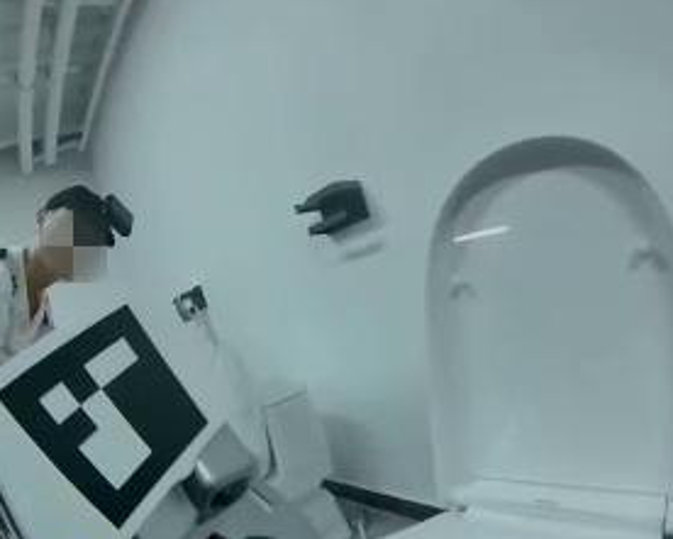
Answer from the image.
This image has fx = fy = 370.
The distance between the lens and the spot at pixel column 198, row 110 is 144 centimeters.
From where the picture was taken, the lid located at column 564, row 320 is about 45 centimeters away.
Between the spot at pixel column 269, row 432 and the spot at pixel column 542, row 420, the nearer to the camera turns out to be the spot at pixel column 542, row 420.
Looking through the camera, the spot at pixel column 508, row 84 is about 70 centimeters away.
